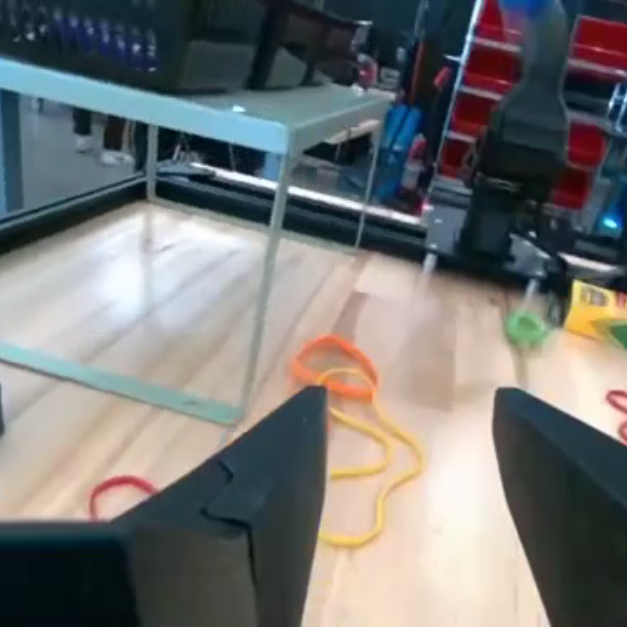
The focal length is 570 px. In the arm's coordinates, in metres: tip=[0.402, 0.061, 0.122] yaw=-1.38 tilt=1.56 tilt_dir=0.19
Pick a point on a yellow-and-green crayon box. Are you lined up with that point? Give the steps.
Yellow-and-green crayon box: at (612, 316)
Going straight down, the gripper lands: below the picture
Offset right in the picture: about 0.224 m
Offset up in the picture: about 0.371 m
Picture right, in the arm's axes = (cos(yaw), sin(yaw)) = (cos(-1.38), sin(-1.38)) = (0.190, -0.982)
Picture up, in the arm's axes = (-sin(yaw), cos(yaw)) = (0.982, 0.190)
Move = offset right * picture right + offset up * picture up = 0.224 * (0.190, -0.982) + 0.371 * (0.982, 0.190) = (0.407, -0.149) m
Goal = tip + move = (0.402, 0.061) + (0.407, -0.149) = (0.809, -0.088) m
Distance to move = sqrt(0.407^2 + (-0.149)^2) = 0.433 m
Lined up (within 0.02 m)? 0.433 >= 0.02, so no
